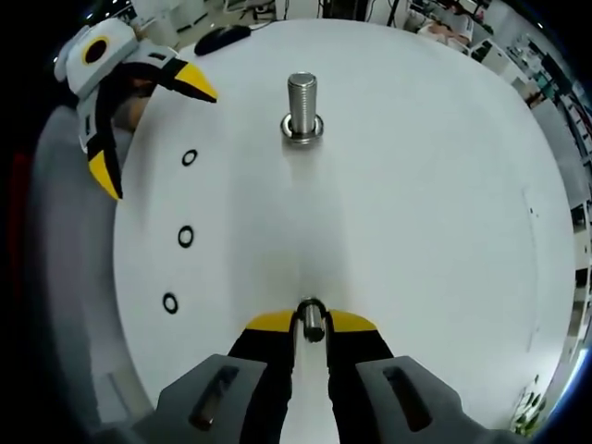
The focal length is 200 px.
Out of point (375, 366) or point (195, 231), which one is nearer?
point (375, 366)

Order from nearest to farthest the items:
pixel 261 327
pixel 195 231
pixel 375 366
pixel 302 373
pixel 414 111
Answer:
pixel 375 366, pixel 261 327, pixel 302 373, pixel 195 231, pixel 414 111

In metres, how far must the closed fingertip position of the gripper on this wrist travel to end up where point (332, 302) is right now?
0.021

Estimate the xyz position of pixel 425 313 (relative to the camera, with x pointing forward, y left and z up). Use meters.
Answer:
(0.130, -0.103, -0.073)

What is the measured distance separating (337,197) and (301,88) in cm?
8.6

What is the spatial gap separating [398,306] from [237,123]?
0.221 meters

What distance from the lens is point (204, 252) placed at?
0.144 metres

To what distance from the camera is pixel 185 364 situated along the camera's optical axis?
122mm

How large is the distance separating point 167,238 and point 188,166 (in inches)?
2.78

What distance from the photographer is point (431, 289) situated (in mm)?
135

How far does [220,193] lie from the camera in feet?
0.505

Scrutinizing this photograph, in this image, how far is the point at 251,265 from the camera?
0.141 meters

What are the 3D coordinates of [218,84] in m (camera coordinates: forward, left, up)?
(0.187, 0.109, 0.183)

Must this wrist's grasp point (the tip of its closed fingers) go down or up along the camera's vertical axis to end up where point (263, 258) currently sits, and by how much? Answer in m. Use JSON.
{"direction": "up", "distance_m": 0.038}

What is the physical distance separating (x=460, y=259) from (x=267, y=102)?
9.77 inches

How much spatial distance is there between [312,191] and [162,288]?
0.521 ft

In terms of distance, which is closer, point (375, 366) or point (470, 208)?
point (375, 366)

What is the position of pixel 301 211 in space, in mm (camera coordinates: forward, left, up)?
(150, 2, 11)

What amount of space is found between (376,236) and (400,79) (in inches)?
9.01

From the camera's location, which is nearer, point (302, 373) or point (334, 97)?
point (302, 373)

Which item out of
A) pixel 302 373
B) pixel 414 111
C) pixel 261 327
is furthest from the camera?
pixel 414 111

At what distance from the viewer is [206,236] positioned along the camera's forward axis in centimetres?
14.6

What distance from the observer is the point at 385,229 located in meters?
0.146

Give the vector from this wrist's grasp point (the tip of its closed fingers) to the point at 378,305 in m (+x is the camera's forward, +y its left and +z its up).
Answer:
(0.008, -0.054, 0.001)

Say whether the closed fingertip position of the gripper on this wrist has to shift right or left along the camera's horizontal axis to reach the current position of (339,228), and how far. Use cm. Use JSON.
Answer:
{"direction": "right", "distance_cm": 2.3}

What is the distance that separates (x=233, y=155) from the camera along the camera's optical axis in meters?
0.161

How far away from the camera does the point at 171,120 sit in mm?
177
